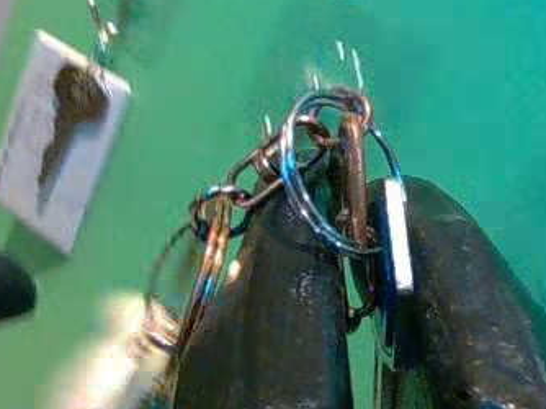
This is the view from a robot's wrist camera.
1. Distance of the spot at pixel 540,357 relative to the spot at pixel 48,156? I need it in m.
~0.263 m
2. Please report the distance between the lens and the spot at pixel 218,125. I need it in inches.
About 9.3 in.
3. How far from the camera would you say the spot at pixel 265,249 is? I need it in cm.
It's 7.6 cm away.
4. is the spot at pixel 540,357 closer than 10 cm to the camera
Yes.
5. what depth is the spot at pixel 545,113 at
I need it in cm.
Somewhere near 16.2 cm.
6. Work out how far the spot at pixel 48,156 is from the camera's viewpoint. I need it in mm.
Looks like 293 mm.
